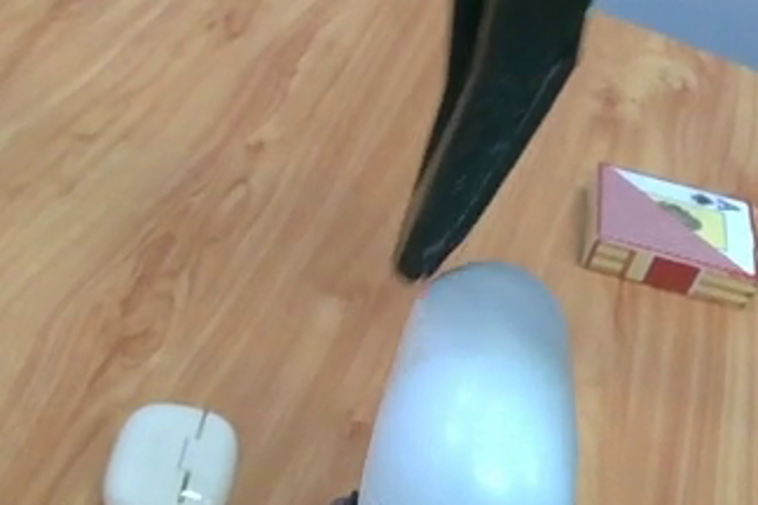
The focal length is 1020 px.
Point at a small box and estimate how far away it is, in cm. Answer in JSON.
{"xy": [672, 234], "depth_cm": 53.0}
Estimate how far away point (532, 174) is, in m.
0.567
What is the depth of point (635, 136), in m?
0.614
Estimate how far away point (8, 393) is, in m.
0.399
